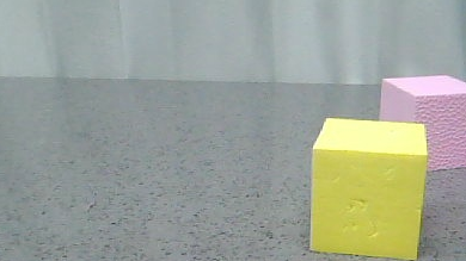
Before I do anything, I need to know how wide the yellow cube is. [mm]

59 millimetres

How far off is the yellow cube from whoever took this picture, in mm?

303 millimetres

